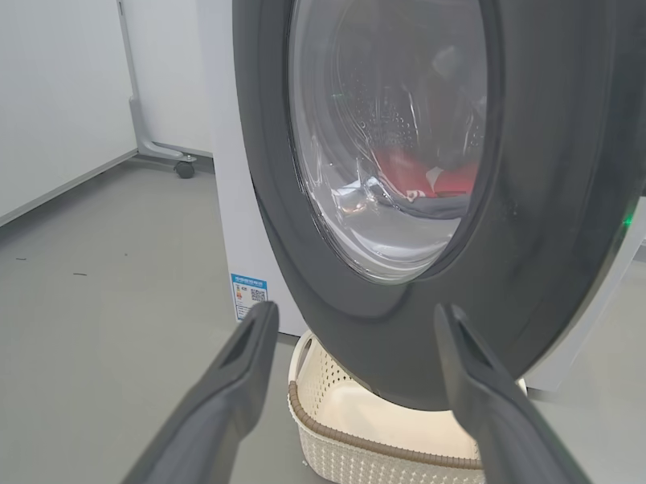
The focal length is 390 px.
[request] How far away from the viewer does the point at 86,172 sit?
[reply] 117.9 centimetres
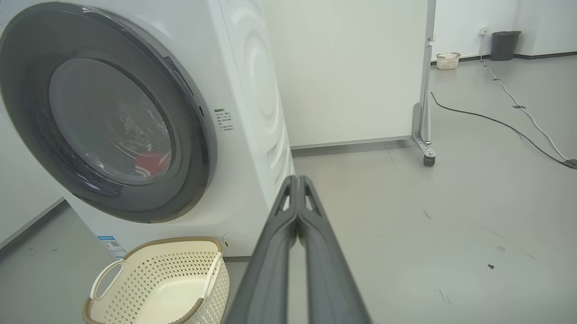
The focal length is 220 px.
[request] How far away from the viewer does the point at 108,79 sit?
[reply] 43.5 centimetres
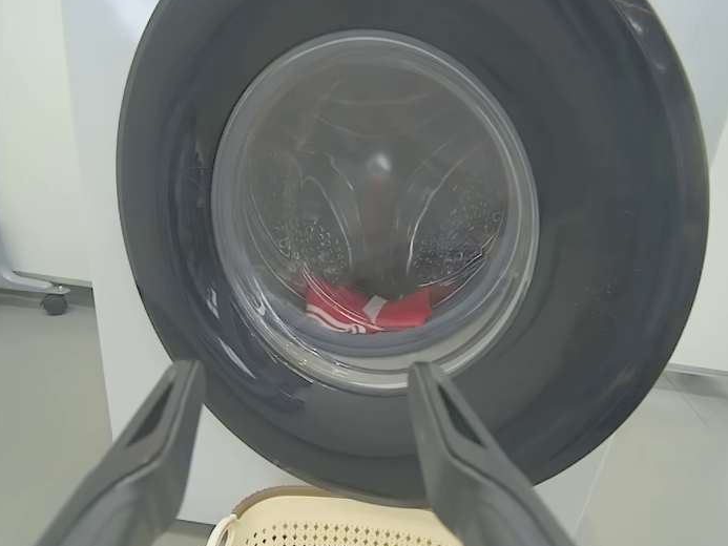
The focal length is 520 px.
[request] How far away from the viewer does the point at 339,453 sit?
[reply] 46.8 centimetres
